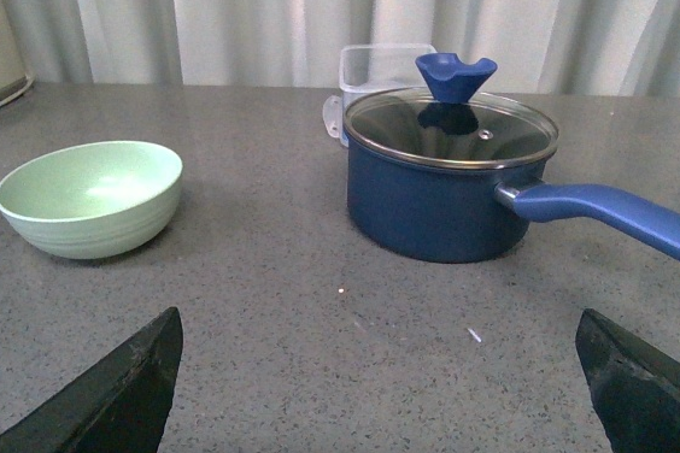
Suppose a light puff of air blows the dark navy saucepan slightly toward the camera's left. Do the dark navy saucepan and the long handle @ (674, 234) end up closer together or further apart?
(A) further apart (B) closer together
A
To bring the dark navy saucepan toward the long handle, should the gripper drag it rightward in the image?
(A) yes (B) no
A
